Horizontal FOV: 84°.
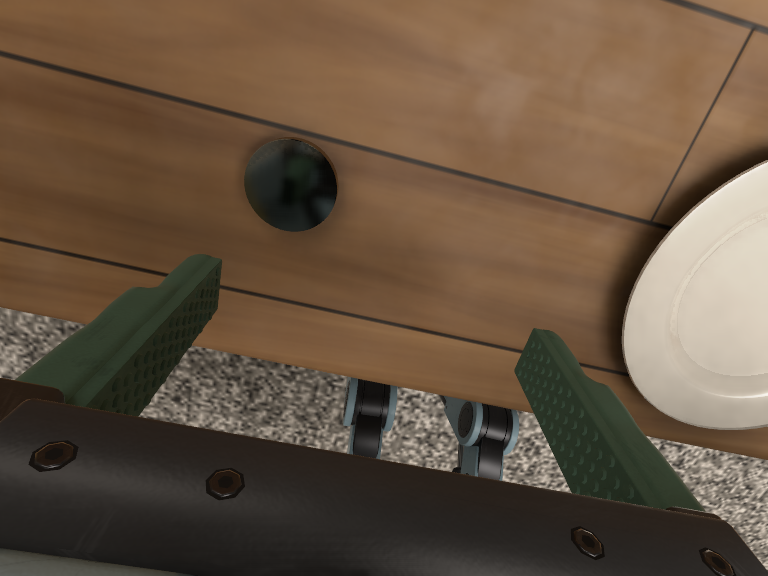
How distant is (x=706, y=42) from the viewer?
7.33 inches

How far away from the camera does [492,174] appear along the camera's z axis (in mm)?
209

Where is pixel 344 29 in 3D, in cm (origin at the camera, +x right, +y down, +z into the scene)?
(-1.7, -11.1, 18.3)

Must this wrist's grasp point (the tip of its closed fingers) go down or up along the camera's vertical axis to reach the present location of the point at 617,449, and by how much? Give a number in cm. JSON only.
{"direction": "down", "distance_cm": 2.8}

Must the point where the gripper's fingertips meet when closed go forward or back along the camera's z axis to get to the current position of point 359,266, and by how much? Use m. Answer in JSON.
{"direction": "forward", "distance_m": 0.077}

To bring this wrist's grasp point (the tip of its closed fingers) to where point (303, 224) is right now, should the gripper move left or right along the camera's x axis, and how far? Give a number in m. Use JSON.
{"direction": "left", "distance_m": 0.038}

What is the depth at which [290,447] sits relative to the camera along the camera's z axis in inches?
2.45

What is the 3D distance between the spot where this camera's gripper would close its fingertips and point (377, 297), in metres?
0.085

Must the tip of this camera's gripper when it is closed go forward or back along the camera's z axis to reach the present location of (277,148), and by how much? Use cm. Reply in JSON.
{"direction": "forward", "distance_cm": 4.3}

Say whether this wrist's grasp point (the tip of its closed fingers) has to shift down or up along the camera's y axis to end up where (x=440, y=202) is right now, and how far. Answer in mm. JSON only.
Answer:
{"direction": "up", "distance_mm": 54}

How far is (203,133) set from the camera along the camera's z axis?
20.0 cm

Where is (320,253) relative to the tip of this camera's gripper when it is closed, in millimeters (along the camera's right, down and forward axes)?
(-31, -29, 74)

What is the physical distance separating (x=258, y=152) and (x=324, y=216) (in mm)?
42

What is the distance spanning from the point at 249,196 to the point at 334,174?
0.140 ft

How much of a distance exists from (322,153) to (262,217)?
43 mm

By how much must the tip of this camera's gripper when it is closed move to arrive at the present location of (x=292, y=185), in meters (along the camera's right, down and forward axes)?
(-0.041, -0.060, 0.050)

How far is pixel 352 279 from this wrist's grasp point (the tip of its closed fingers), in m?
0.083

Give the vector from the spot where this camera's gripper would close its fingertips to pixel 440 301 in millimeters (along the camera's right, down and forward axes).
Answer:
(34, -3, 86)

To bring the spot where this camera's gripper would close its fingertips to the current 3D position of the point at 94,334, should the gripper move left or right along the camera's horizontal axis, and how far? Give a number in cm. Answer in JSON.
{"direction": "left", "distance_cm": 6.0}

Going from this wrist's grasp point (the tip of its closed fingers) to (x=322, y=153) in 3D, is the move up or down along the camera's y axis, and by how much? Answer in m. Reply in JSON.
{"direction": "up", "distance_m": 0.073}
